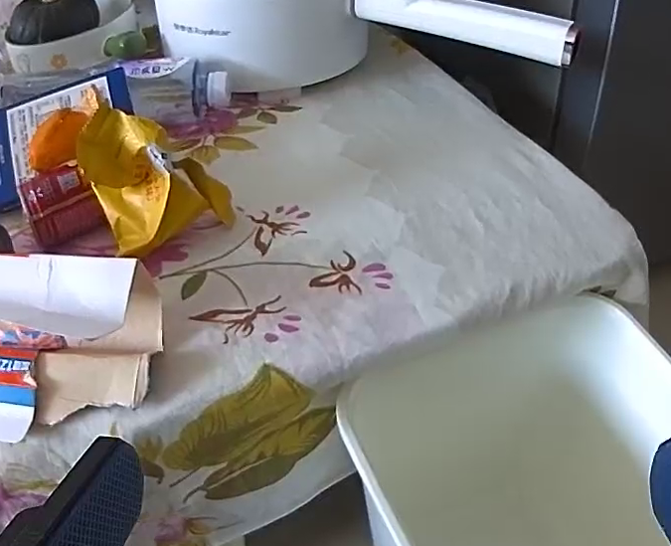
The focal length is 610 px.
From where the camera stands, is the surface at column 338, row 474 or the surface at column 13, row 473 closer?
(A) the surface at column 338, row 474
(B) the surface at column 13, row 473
(B)
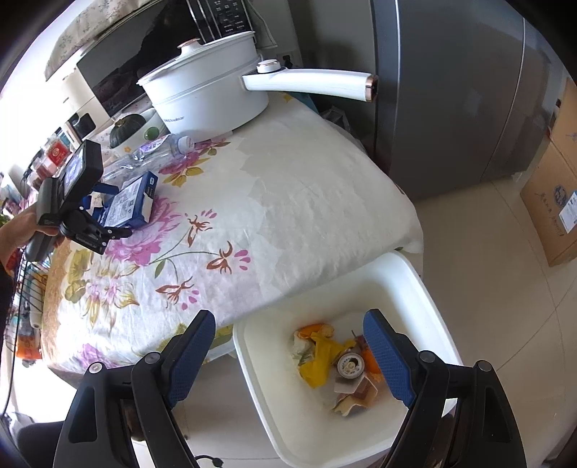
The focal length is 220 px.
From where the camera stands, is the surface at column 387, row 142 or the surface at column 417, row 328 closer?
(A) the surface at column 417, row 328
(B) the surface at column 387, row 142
(A)
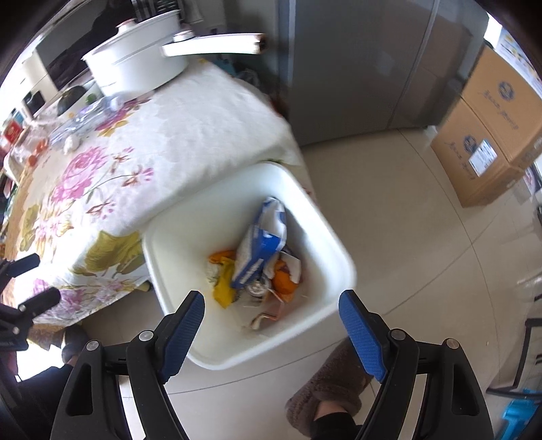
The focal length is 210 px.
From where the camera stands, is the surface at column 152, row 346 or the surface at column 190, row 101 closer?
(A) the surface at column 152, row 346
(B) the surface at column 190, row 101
(A)
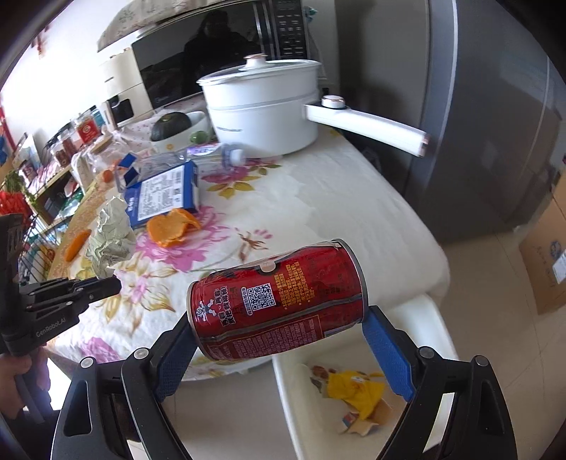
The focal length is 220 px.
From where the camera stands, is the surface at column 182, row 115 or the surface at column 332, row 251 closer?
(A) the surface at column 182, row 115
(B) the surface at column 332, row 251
(B)
